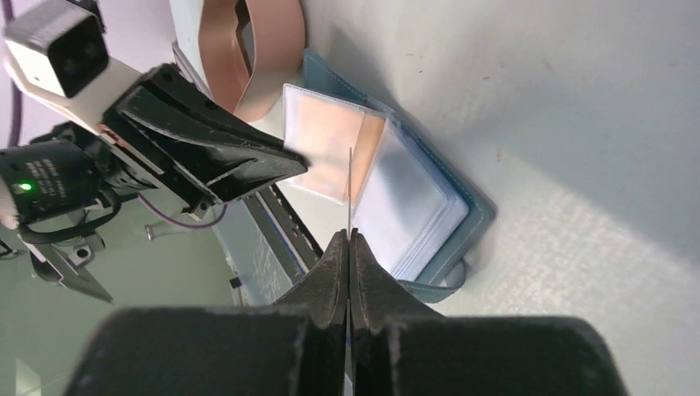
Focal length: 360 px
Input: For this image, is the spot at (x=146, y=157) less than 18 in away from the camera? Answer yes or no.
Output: yes
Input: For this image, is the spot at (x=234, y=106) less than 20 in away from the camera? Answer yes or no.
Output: yes
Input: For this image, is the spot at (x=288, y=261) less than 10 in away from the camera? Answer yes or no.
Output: no
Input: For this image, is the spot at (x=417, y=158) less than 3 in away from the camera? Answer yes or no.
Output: no
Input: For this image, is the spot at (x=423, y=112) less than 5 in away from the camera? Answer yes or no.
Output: no
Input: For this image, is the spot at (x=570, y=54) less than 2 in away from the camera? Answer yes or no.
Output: no
